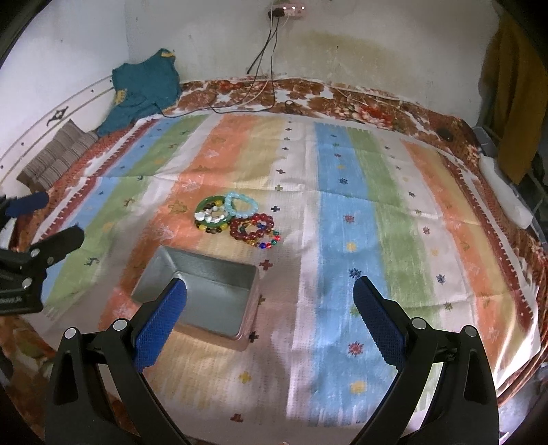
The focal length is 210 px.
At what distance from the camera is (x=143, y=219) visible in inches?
14.12

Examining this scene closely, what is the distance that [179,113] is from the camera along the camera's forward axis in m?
0.729

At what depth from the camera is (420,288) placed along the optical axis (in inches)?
11.27

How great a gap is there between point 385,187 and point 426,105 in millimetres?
836

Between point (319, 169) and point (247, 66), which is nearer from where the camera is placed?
point (319, 169)

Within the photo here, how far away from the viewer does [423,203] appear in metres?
0.426

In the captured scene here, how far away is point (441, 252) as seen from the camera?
1.091ft

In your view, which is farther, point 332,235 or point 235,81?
point 235,81

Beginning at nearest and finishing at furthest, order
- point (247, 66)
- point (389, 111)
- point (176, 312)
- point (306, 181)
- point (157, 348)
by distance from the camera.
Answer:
point (157, 348), point (176, 312), point (306, 181), point (389, 111), point (247, 66)

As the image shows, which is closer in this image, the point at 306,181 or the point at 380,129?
the point at 306,181

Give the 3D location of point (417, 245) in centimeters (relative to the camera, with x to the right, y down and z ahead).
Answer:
(28.6, 4.2, 34.6)

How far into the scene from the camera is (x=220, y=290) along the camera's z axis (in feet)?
0.925

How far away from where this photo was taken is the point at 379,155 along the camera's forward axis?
0.552 m

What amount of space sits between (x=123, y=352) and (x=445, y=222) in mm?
585

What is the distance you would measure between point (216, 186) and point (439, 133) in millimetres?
998

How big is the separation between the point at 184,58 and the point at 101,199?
37.55 inches

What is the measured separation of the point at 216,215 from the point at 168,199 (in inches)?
4.71

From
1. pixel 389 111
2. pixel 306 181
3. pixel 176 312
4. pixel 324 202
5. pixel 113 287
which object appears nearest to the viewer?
pixel 176 312

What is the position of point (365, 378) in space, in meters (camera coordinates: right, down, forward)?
(0.117, 0.197, 0.197)

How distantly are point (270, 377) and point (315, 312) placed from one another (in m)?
0.107

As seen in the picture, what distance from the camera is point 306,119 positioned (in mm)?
679

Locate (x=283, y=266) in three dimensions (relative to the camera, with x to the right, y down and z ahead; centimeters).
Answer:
(1.5, 6.4, 31.5)

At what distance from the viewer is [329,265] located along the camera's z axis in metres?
0.317
